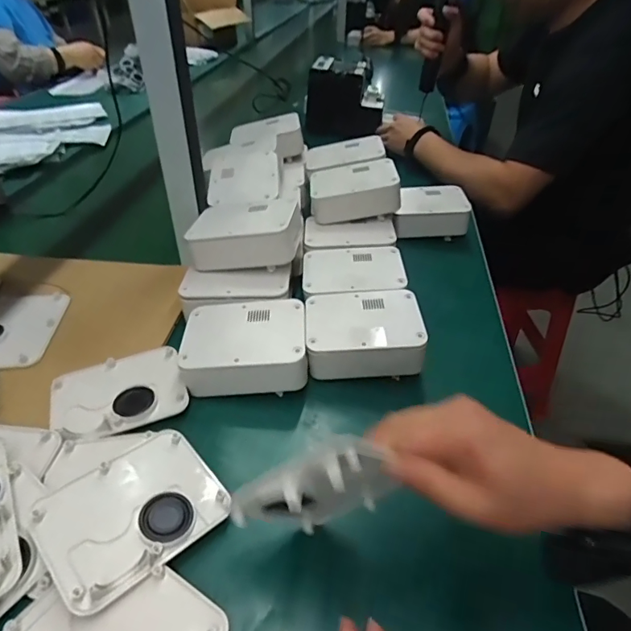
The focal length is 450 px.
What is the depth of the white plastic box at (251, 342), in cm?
48.6
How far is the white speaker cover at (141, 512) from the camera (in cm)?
34.7
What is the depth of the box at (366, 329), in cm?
51.3
